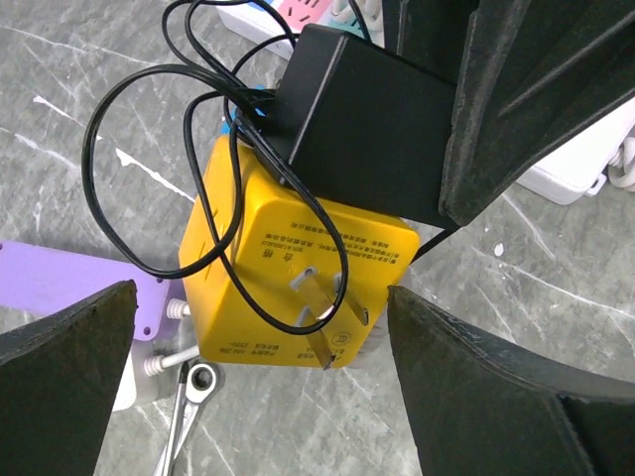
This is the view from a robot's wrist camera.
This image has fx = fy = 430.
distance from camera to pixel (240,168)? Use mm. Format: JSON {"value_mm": 127}
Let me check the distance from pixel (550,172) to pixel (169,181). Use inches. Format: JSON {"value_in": 10.6}
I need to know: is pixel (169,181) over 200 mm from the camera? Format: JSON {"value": true}
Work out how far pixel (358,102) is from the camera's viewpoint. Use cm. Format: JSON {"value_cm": 11.9}
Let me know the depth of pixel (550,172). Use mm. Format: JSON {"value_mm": 268}
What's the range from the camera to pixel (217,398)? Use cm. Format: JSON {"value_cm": 29.5}
